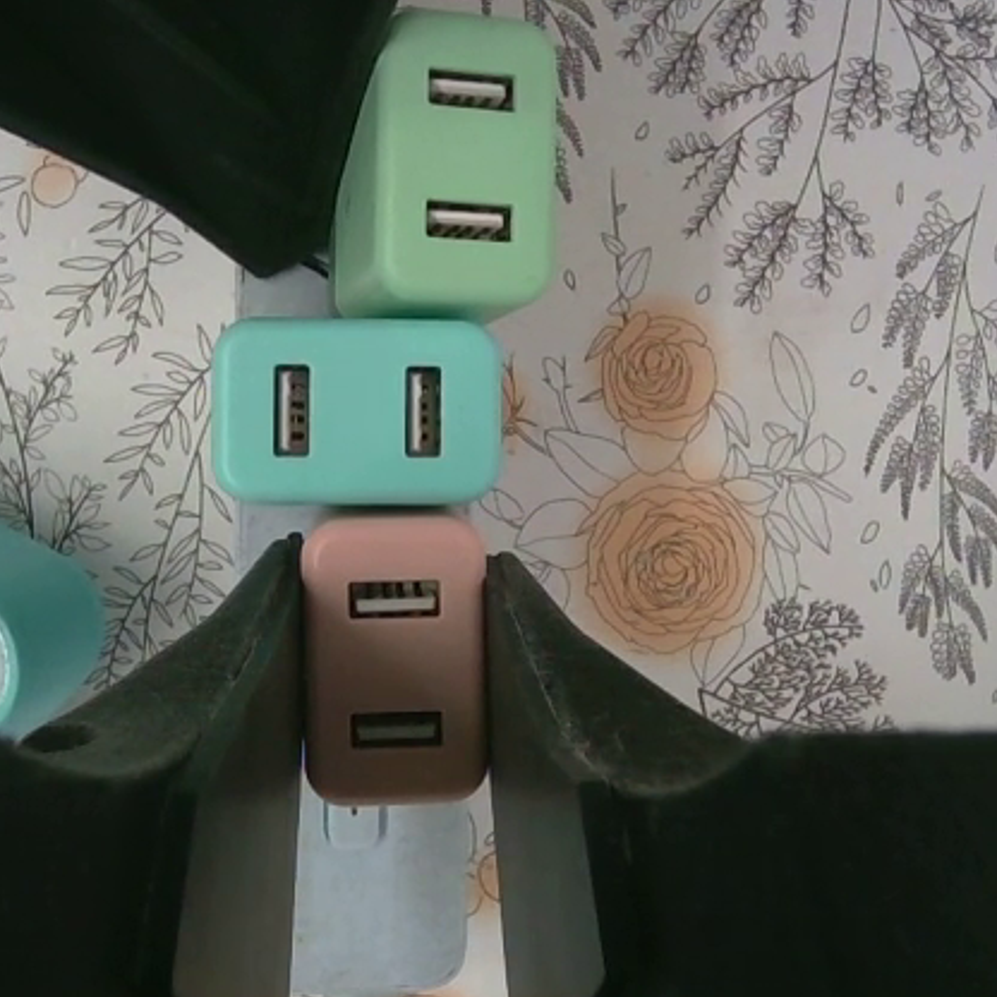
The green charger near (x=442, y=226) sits 5in from the camera.
